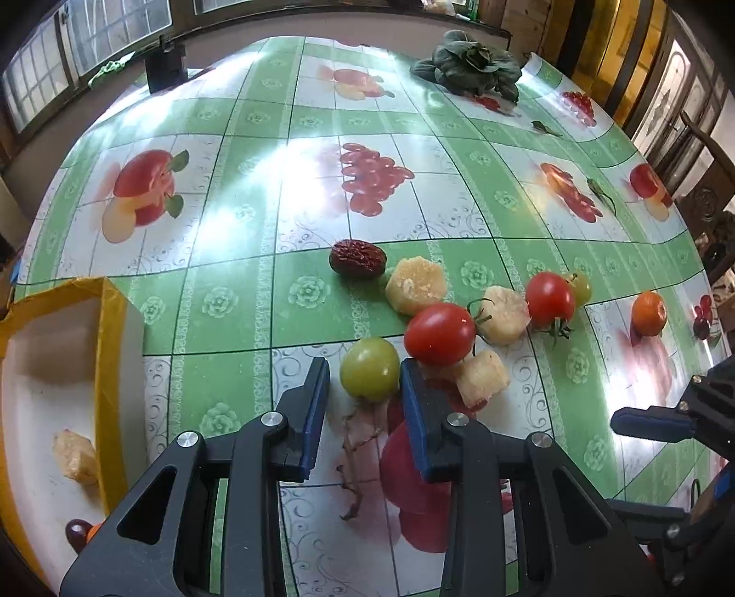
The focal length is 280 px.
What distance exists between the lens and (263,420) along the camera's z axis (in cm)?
7.7

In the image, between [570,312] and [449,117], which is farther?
[449,117]

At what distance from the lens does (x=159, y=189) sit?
168 millimetres

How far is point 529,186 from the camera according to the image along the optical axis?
0.212m

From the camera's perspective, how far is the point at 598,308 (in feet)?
0.506

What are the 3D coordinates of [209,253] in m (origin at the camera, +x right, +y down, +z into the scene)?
(-0.099, -0.030, 0.159)

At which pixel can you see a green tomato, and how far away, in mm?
(370, 368), 110 mm

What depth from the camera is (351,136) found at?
0.226 meters

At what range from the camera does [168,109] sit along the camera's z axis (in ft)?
0.603

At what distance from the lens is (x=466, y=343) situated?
11.4 centimetres

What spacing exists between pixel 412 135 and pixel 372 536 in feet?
0.986

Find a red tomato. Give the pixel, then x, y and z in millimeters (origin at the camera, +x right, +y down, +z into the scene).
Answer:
(439, 334), at (31, 14, 113)

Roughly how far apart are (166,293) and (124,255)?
0.059 metres

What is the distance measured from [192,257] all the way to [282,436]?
0.455 feet

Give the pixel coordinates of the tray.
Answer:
(110,368)

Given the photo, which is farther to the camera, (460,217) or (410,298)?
(460,217)

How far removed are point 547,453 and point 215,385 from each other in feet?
0.461

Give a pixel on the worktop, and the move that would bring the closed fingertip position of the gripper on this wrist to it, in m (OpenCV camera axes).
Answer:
[293, 239], offset (-0.043, -0.072, 0.036)

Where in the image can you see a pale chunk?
[75,455]

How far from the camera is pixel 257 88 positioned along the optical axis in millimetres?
227

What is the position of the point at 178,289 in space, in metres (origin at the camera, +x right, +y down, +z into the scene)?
(-0.113, -0.007, 0.147)

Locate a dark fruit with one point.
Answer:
(76, 535)
